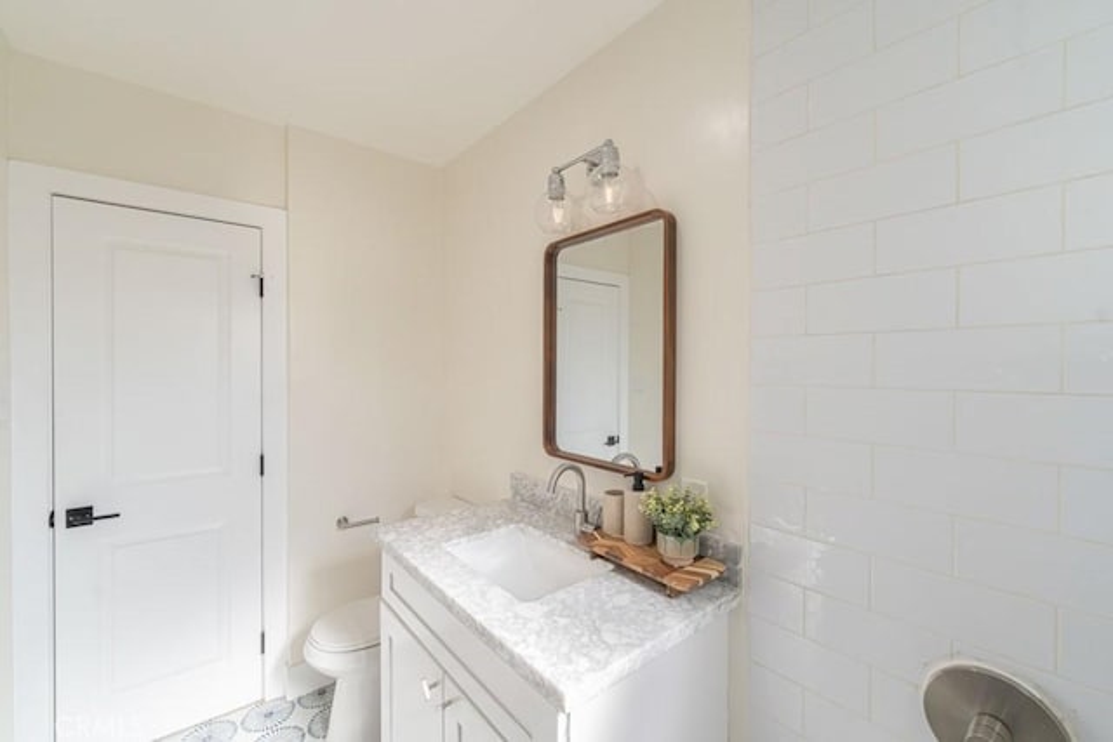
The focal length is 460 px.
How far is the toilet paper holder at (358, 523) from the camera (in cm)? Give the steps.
Opposite edges: (335, 523), (380, 520)
True span ≈ 20.0 cm
Span in the image = √((380 − 335)² + (523 − 520)²) = 45 px
Depth = focal length × true span ÷ span in the image = 460 × 20.0 ÷ 45 = 204.4 cm
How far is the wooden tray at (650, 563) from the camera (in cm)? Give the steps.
Opposite edges: (576, 540), (723, 576)
True span ≈ 35.3 cm
Span in the image = √((723 − 576)² + (576 − 540)²) = 151 px
Depth = focal length × true span ÷ span in the image = 460 × 35.3 ÷ 151 = 107.5 cm
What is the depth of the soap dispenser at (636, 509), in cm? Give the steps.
Opposite edges: (639, 470), (639, 546)
True span ≈ 19.8 cm
Span in the image = 546 − 470 = 76 px
Depth = focal length × true span ÷ span in the image = 460 × 19.8 ÷ 76 = 119.8 cm
